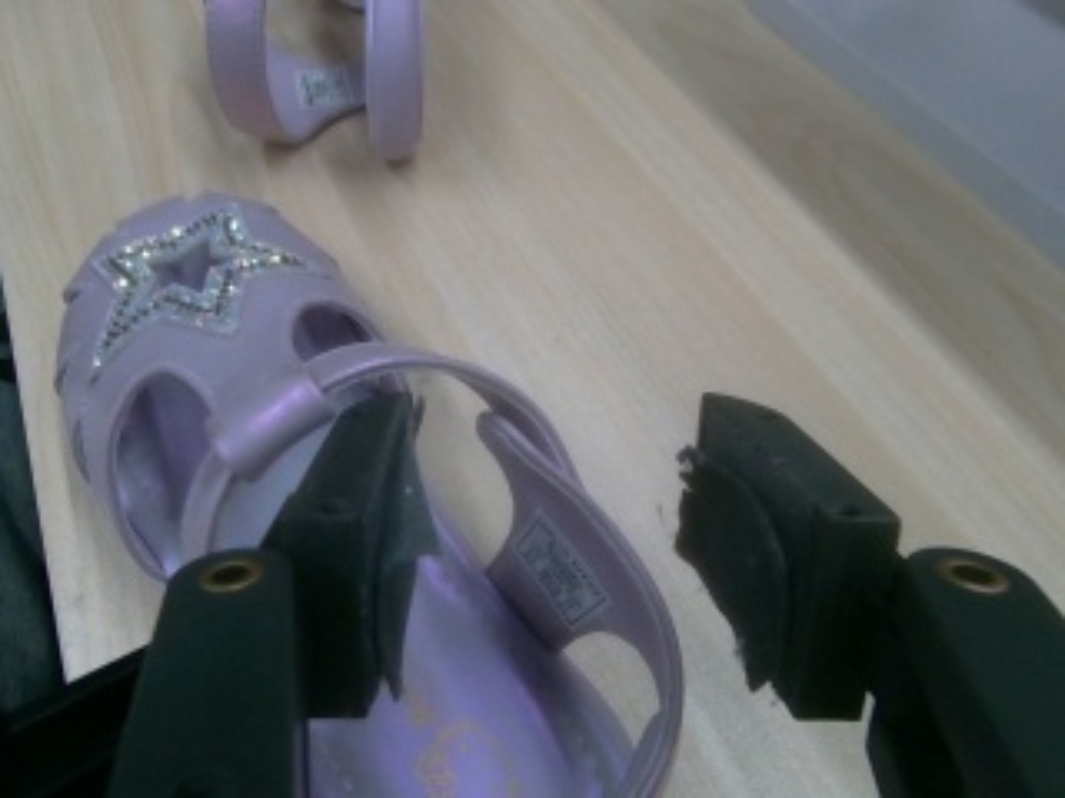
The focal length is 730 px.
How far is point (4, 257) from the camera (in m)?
0.209
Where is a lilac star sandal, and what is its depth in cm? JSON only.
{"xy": [284, 91], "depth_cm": 22.8}
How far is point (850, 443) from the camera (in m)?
0.180
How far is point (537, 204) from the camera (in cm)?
22.3
